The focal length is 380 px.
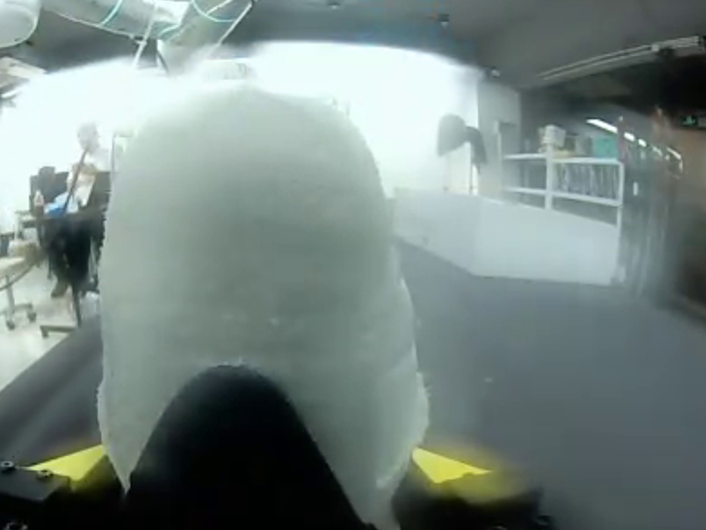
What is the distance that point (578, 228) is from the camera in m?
0.509

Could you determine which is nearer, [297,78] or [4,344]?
[4,344]

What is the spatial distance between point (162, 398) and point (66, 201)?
87.60 inches

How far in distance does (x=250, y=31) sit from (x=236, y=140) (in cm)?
491.6

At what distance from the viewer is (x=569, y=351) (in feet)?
0.865

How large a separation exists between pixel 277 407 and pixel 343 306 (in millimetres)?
24

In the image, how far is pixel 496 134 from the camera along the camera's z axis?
15.834ft

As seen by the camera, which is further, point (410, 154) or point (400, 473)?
point (410, 154)

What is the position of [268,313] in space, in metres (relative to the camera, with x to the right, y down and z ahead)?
(-0.016, 0.010, 0.073)

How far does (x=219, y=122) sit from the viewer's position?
7.1cm

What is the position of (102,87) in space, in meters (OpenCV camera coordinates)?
(-2.847, -2.314, 3.572)

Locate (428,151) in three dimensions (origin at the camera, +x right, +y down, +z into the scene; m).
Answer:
(1.005, -1.459, 4.719)

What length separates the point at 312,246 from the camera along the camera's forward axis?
7.5cm

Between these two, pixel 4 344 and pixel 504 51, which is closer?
pixel 4 344

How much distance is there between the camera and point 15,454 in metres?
0.095

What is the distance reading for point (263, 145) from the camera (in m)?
0.072

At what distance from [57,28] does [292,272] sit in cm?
531.7

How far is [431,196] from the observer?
0.639 metres

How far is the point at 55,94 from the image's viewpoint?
3408 mm

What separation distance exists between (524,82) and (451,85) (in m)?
1.113

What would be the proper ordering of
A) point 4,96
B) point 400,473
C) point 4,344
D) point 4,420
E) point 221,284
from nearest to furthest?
point 221,284 → point 400,473 → point 4,420 → point 4,344 → point 4,96

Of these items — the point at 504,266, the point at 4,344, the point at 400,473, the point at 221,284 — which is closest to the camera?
the point at 221,284

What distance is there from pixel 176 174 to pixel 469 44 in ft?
18.710
